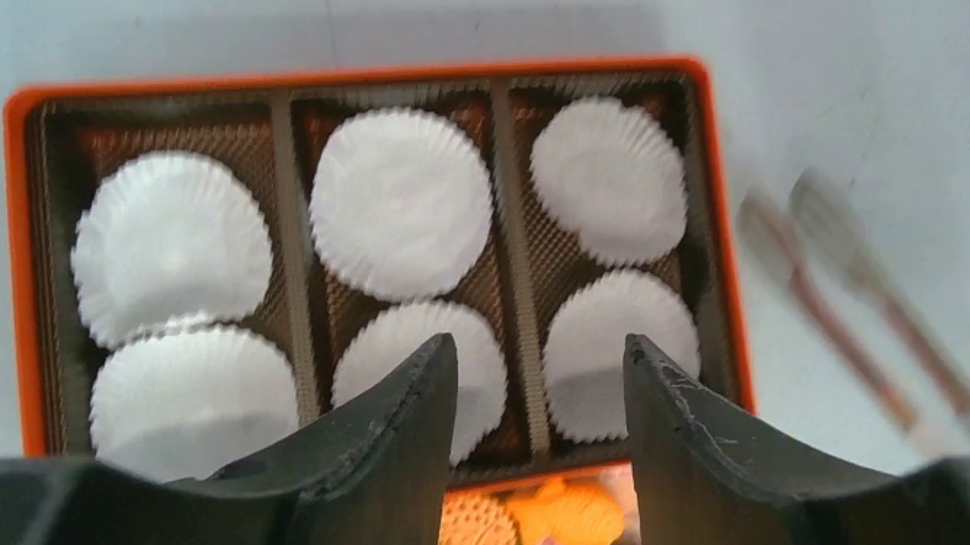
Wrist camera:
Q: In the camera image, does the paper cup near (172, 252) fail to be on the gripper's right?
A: yes
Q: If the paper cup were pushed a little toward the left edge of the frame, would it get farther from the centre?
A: yes
